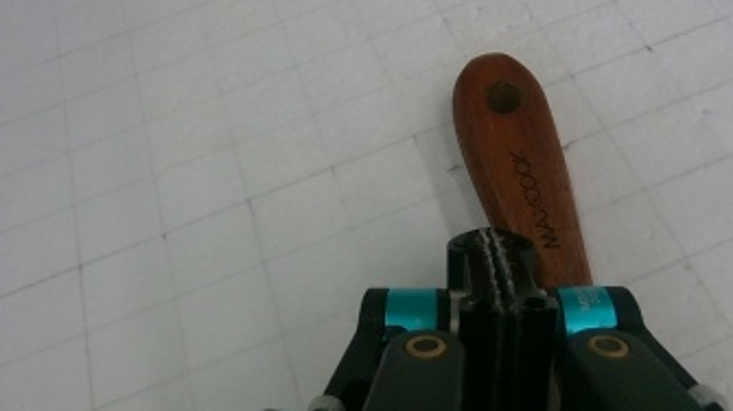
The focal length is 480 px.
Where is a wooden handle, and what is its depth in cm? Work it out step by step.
Location: (504, 121)
Edge pixels: (474, 190), (564, 160)
Size in the image = sqrt((564 - 474)^2 + (190 - 160)^2) = 95 px
Physical size ≈ 2.2 cm
Depth = focal length * physical size / size in the image = 480 * 2.2 / 95 = 11.1 cm
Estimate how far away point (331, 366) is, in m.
0.109
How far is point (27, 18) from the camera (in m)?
0.163
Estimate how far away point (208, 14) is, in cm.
15.5
